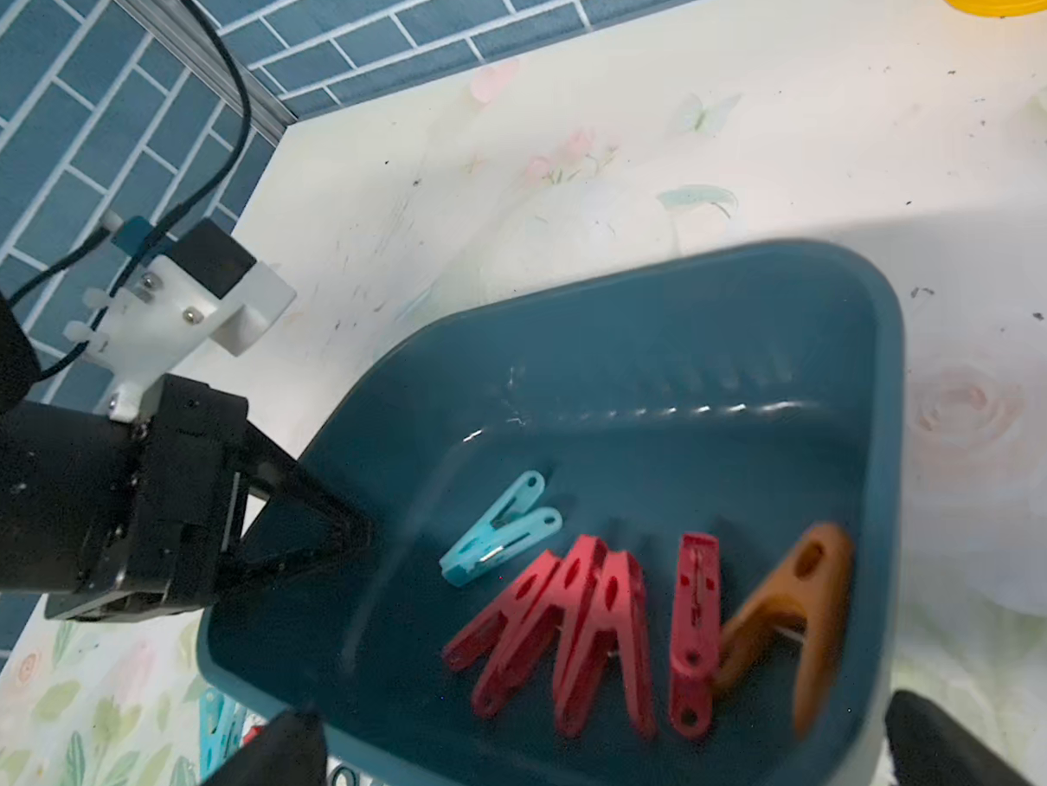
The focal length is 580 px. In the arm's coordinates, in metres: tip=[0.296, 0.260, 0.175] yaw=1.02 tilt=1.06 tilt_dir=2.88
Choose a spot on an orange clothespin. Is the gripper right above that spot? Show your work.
Orange clothespin: pixel (797, 615)
Spot straight below the gripper: (737, 741)
Error right in the picture ≈ 0.022 m
Error up in the picture ≈ 0.030 m
Picture right, in the arm's axes = (cos(yaw), sin(yaw)) = (cos(1.02), sin(1.02)) = (0.523, 0.852)
Picture up, in the arm's axes = (-sin(yaw), cos(yaw)) = (-0.852, 0.523)
Move = error right × picture right + error up × picture up = 0.022 × (0.523, 0.852) + 0.030 × (-0.852, 0.523) = (-0.014, 0.034) m
Target = tip + move = (0.296, 0.260) + (-0.014, 0.034) = (0.282, 0.294) m
Length of the move = √((-0.014)² + 0.034²) = 0.037 m
Lined up (within 0.02 m)? 0.037 ≥ 0.02, so no
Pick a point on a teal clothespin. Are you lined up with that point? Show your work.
Teal clothespin: pixel (502, 529)
Spot straight below the gripper: (737, 741)
Error right in the picture ≈ -0.101 m
Error up in the picture ≈ 0.077 m
Picture right, in the arm's axes = (cos(yaw), sin(yaw)) = (cos(1.02), sin(1.02)) = (0.523, 0.852)
Picture up, in the arm's axes = (-sin(yaw), cos(yaw)) = (-0.852, 0.523)
Move = error right × picture right + error up × picture up = -0.101 × (0.523, 0.852) + 0.077 × (-0.852, 0.523) = (-0.118, -0.046) m
Target = tip + move = (0.296, 0.260) + (-0.118, -0.046) = (0.178, 0.214) m
Length of the move = √((-0.118)² + (-0.046)²) = 0.127 m
Lined up (within 0.02 m)? 0.127 ≥ 0.02, so no
